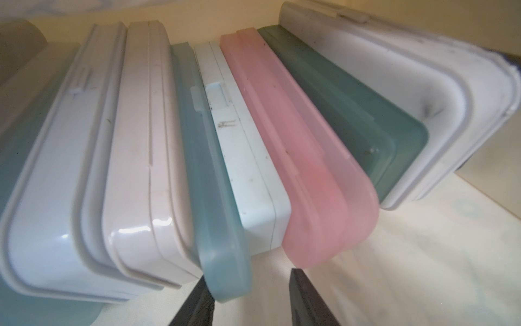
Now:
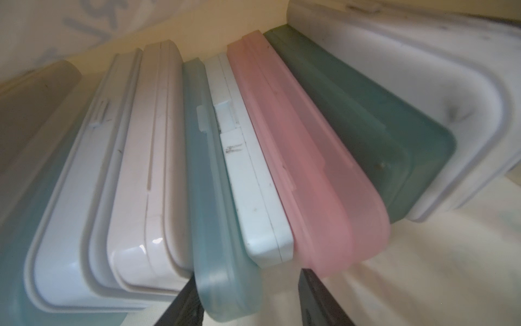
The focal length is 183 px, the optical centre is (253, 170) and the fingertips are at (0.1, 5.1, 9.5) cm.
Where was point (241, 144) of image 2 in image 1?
[234, 121]
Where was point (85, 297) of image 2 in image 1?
[74, 275]
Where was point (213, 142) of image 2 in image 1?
[209, 119]
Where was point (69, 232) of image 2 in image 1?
[56, 201]
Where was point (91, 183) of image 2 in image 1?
[78, 149]
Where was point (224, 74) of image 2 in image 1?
[216, 59]
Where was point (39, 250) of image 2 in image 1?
[14, 220]
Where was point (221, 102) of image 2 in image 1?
[213, 83]
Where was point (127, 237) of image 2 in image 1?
[130, 211]
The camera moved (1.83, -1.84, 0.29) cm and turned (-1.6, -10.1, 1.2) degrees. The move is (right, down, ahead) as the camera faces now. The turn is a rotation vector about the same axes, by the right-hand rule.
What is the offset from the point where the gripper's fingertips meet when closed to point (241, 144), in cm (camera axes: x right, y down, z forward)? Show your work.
Same point in image 1: (234, 121)
Lens distortion: small
Corrected for the turn = (234, 121) rotated by (1.6, 10.1, -1.2) degrees = (265, 116)
Parallax in y = 116 - 144 = -28 px
Pixels from centre = 116 - 170 = -54 px
Depth = (focal length × move down - pixels from centre × move ahead) / parallax = (183 × (-1.84) - (-54) × 0.29) / (-28) = (-336.72 - (-15.66)) / (-28) = -321.06 / (-28) = 11.5 cm
Right of the camera = (x - centre x) × depth / focal length = (241 - 253) × 11.5 / 183 = -0.8 cm
Down from the camera = (y - centre y) × depth / focal length = (144 - 170) × 11.5 / 183 = -1.6 cm
Offset = (right, down, depth) - fingertips = (-0.8, -1.6, 11.5) - (0.1, 5.1, 9.5) = (-0.9, -6.7, 2.0) cm
Between the fingers? no
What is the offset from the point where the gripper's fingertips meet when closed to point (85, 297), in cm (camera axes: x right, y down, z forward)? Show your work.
Same point in image 1: (74, 275)
Lens distortion: small
Corrected for the turn = (74, 275) rotated by (1.6, 10.1, -1.2) degrees = (132, 258)
Parallax in x = 132 - 85 = 47 px
Pixels from centre = 132 - 253 = -121 px
Depth = (focal length × move right - pixels from centre × move ahead) / parallax = (183 × 1.83 - (-121) × 0.29) / 47 = (334.89 - (-35.09)) / 47 = 369.98 / 47 = 7.9 cm
Right of the camera ≈ -7.3 cm
Down from the camera ≈ 5.1 cm
Offset = (right, down, depth) - fingertips = (-7.3, 5.1, 7.9) - (0.1, 5.1, 9.5) = (-7.4, 0.0, -1.6) cm
Between the fingers? no
